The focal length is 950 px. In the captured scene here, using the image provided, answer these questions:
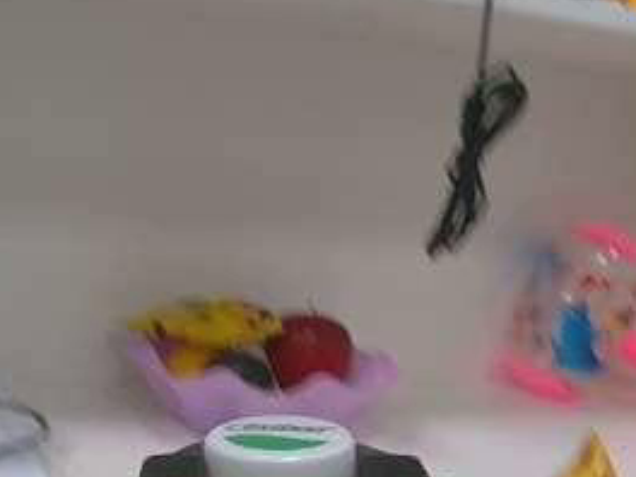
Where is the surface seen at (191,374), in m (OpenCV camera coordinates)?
(-0.097, 0.104, 0.712)

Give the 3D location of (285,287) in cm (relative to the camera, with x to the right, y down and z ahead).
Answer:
(-3.2, 4.6, 87.7)

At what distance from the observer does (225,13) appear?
2.619 ft

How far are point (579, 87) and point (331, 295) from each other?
34.2cm

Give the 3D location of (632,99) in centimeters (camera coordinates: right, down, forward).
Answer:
(32.8, -14.5, 102.7)

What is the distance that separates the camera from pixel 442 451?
735 millimetres

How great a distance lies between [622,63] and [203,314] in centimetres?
46.3

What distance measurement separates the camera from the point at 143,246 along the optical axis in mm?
812

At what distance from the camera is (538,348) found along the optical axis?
0.955m

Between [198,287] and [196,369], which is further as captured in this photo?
[198,287]

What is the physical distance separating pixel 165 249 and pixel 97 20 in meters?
0.202

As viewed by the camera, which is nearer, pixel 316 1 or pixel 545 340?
pixel 316 1

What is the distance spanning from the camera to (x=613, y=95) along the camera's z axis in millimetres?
1015

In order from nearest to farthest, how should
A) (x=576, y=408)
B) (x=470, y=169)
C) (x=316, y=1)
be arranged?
1. (x=470, y=169)
2. (x=316, y=1)
3. (x=576, y=408)

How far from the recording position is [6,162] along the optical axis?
0.753 meters

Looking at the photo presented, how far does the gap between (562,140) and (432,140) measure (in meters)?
0.156

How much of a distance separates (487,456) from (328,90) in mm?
352

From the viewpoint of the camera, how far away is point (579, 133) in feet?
3.290

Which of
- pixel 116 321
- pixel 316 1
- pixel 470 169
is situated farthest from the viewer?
pixel 116 321

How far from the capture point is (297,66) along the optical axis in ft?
2.803

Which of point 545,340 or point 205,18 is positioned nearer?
point 205,18

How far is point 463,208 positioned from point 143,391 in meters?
0.311

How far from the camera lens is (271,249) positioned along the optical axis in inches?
34.09
